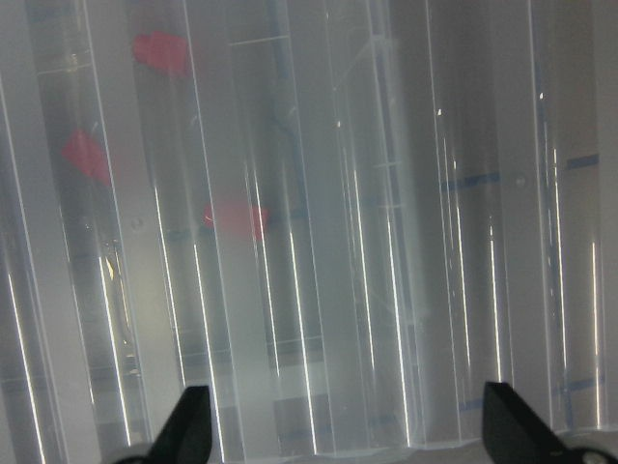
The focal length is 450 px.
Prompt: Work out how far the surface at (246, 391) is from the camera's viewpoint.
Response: About 482 mm.

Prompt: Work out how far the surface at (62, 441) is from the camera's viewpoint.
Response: About 484 mm.

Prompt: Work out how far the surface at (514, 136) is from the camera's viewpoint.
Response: About 460 mm.

